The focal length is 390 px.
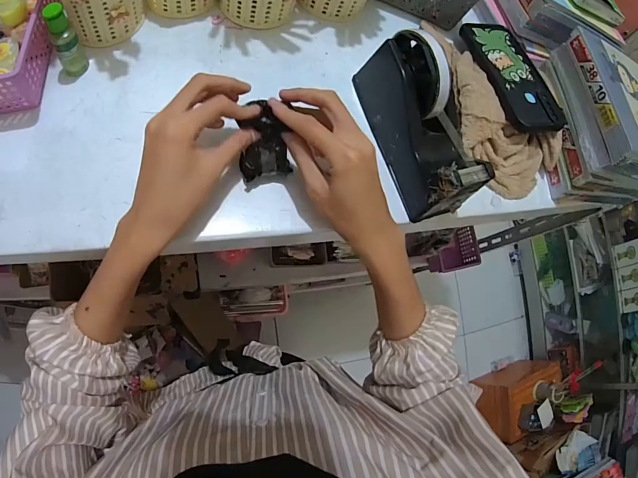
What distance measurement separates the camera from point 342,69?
0.372 meters

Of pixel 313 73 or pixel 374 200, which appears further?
pixel 313 73

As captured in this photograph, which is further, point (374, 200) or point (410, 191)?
point (410, 191)

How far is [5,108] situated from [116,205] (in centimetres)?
15.8

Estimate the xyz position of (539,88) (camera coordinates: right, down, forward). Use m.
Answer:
(0.266, -0.166, 0.372)

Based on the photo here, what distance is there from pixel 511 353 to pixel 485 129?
1.561m

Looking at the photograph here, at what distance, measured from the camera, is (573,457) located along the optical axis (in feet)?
3.266

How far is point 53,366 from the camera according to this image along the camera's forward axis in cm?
23.9

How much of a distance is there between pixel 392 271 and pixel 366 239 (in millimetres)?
39

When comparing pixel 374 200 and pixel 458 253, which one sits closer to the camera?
pixel 374 200

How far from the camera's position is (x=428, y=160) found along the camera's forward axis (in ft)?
1.026

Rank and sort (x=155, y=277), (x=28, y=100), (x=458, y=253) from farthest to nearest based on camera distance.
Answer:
(x=458, y=253) > (x=155, y=277) > (x=28, y=100)

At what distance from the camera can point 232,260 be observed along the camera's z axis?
2.412 feet

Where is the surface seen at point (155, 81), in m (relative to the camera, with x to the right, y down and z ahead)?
(-0.150, -0.149, 0.316)

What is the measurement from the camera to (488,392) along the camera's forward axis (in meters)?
1.369

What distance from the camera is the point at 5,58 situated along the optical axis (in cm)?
24.4

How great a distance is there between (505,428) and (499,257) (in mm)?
768

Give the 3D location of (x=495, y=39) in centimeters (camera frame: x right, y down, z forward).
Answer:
(23.0, -23.9, 39.6)

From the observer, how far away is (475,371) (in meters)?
1.541

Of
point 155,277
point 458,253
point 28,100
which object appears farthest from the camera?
point 458,253

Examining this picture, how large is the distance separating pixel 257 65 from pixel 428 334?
0.303m

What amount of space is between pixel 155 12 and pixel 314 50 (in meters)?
0.175

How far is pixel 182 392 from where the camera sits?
52.0 centimetres
